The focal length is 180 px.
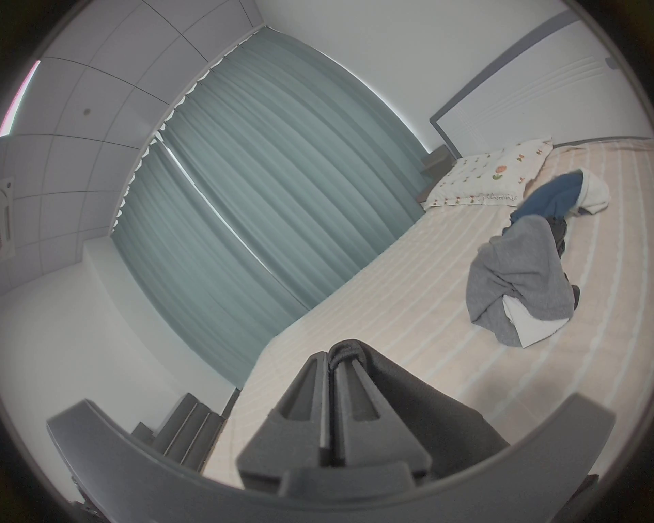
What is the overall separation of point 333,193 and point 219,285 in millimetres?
1365

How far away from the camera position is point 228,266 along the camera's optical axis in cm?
151.0

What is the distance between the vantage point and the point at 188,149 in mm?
1254

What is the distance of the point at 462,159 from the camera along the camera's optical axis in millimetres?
878

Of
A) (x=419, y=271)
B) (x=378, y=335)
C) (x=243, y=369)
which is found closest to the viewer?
(x=378, y=335)

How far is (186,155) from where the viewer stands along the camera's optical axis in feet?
4.158

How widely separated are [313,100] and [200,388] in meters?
3.226

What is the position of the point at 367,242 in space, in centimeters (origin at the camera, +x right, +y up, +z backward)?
(33.9, 16.0, -142.2)

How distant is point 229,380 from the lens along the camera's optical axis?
6.244ft

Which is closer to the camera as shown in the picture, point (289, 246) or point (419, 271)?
point (419, 271)

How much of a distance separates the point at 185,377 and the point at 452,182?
3.043 meters

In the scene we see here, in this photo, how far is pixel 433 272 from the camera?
56.2 cm

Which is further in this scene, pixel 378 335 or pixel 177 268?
pixel 177 268

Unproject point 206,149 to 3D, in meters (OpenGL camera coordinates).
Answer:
(-1.105, 1.033, -1.259)

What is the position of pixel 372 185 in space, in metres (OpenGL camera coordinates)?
(0.368, 0.609, -1.318)

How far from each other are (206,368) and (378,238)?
253.8 cm

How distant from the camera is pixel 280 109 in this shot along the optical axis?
117.4cm

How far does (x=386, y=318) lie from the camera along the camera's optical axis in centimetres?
57.0

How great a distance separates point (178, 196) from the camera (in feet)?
4.472

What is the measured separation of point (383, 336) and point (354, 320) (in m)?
0.212

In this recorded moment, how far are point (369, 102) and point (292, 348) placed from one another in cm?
191.9

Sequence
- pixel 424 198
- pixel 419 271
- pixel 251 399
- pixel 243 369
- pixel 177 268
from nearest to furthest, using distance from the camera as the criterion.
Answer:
1. pixel 419 271
2. pixel 251 399
3. pixel 424 198
4. pixel 177 268
5. pixel 243 369

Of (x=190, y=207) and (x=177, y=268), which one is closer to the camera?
(x=190, y=207)
